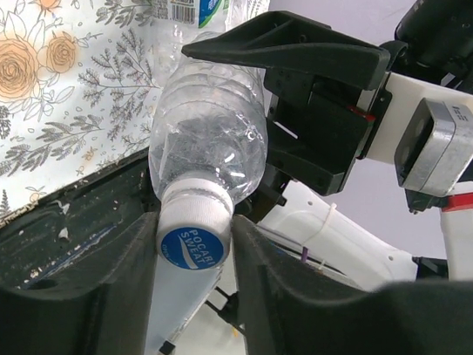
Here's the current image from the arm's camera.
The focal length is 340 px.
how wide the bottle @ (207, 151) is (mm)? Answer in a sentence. The span of the bottle @ (207, 151) from edge to edge is 58 mm.
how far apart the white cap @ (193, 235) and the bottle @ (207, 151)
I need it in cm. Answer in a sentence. The bottle @ (207, 151) lies at a distance from the white cap @ (193, 235) of about 4.3 cm.
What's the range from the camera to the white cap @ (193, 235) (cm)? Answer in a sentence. The white cap @ (193, 235) has a depth from the camera of 12.7 cm.
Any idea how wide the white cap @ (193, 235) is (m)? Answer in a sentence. The physical width of the white cap @ (193, 235) comes out to 0.027 m.
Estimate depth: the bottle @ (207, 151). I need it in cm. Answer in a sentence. Looking through the camera, the bottle @ (207, 151) is about 15.4 cm away.
